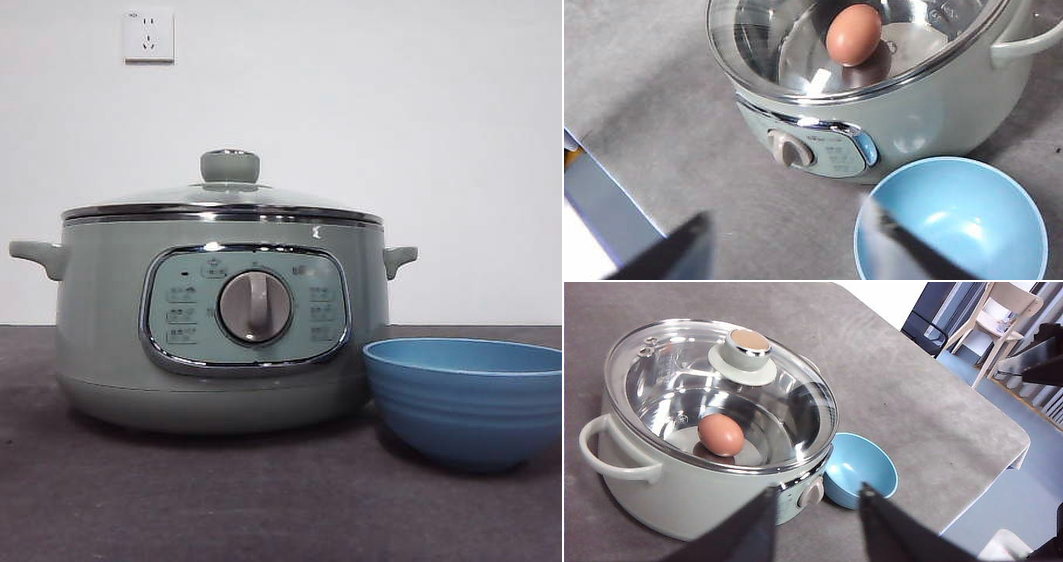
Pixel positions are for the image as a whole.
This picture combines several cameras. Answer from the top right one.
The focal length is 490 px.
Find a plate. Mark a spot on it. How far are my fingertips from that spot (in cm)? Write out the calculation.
Where the fingertips would meet: at (791, 220), depth ≈ 13.4 cm
Plate: at (950, 230), depth ≈ 36.8 cm
Forward = object depth − fingertip depth = 36.8 − 13.4 = 23.4 cm
Right of the fingertips ≈ 11.8 cm
Down from the fingertips ≈ 5.2 cm
Total distance = √(forward² + right² + down²) = √(23.4² + 11.8² + 5.2²) = 26.7 cm
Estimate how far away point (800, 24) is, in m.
0.470
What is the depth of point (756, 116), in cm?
37.0
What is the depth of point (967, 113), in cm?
34.0
